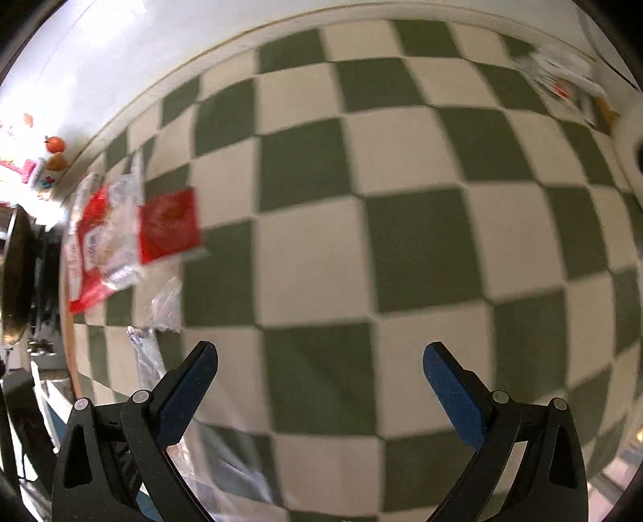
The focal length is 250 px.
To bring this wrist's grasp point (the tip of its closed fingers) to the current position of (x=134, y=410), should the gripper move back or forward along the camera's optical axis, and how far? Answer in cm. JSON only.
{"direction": "back", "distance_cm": 7.4}

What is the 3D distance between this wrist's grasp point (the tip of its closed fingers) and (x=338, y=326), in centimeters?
3.0

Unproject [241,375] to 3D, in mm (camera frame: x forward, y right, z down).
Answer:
(167, -58, 75)

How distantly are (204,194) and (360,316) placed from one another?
0.538 ft

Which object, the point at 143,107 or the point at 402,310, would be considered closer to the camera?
the point at 402,310

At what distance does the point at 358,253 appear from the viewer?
159 mm

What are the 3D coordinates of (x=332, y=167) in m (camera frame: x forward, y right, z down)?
(0.172, 0.009, -0.077)

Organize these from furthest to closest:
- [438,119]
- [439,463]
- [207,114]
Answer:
[207,114], [438,119], [439,463]

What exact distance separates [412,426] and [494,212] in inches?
6.16

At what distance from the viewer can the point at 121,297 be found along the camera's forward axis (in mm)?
210

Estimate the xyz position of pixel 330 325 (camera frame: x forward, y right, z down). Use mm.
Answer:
(158, 6, 34)

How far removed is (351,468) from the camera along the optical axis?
139 millimetres

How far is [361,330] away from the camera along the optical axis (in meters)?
0.153

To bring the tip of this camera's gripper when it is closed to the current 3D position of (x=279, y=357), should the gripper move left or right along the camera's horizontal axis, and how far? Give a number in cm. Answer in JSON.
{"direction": "left", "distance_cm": 2.9}

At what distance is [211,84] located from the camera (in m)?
0.214

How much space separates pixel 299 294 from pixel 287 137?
12.7 centimetres

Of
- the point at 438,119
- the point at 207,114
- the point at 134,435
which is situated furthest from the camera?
the point at 207,114

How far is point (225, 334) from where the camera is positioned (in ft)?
0.571

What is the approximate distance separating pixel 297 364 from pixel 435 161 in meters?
0.173

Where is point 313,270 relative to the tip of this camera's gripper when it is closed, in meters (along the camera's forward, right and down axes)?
(0.036, -0.006, -0.038)

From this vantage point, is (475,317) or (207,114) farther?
(207,114)

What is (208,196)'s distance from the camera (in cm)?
19.4

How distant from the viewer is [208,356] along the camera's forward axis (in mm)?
98

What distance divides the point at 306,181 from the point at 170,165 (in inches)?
6.30

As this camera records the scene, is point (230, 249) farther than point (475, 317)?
Yes

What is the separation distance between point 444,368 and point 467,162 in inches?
5.84

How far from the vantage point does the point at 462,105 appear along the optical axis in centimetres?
15.3
